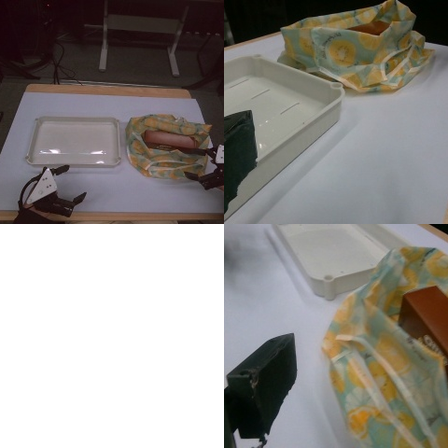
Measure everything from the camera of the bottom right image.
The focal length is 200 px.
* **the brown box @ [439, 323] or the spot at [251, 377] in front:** The spot at [251, 377].
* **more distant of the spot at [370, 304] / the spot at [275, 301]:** The spot at [275, 301].
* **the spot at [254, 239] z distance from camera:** 0.459 m.
